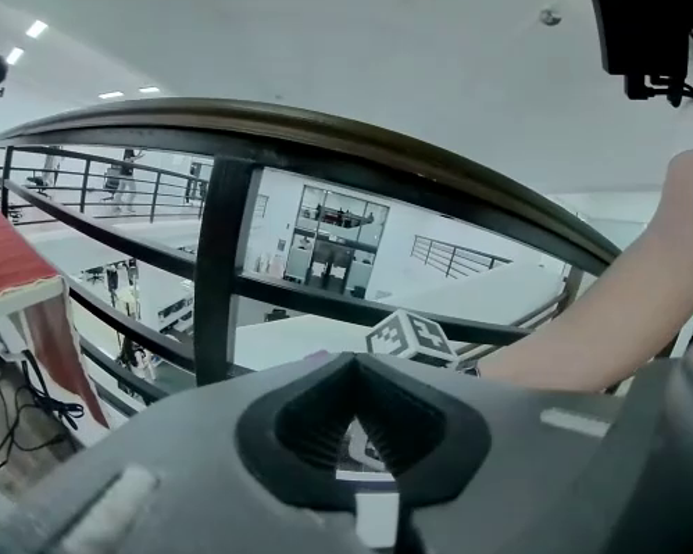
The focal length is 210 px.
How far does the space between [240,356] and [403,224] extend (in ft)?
23.014

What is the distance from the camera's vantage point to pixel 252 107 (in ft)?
0.642

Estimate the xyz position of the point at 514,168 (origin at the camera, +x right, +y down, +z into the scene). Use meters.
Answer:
(3.010, -1.847, 2.803)

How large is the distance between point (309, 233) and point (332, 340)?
637.0 cm

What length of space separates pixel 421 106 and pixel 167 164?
6.139 meters

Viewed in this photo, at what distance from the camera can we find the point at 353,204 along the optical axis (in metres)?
7.644

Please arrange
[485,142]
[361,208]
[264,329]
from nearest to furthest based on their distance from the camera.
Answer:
[264,329], [485,142], [361,208]

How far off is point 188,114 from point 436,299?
210.4 cm

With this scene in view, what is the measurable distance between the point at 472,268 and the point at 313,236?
5.665 m

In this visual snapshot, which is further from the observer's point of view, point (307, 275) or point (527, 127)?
point (307, 275)

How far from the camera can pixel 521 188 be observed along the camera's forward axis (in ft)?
0.721

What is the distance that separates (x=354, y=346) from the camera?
2055 millimetres

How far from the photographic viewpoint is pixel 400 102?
3.162 meters

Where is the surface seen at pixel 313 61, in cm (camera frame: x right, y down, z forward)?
(-59.7, -365.5, 247.1)

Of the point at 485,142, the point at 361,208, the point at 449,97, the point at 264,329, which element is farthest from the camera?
the point at 361,208

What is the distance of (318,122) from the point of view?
205 mm

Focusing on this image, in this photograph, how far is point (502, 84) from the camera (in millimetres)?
1861

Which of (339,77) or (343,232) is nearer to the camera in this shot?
(339,77)

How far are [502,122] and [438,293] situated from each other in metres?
3.629

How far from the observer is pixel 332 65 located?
2.537 metres

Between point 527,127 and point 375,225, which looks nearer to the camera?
point 527,127

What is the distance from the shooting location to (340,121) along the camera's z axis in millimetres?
205

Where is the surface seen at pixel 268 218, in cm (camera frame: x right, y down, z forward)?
(-291.6, -213.6, 733.2)
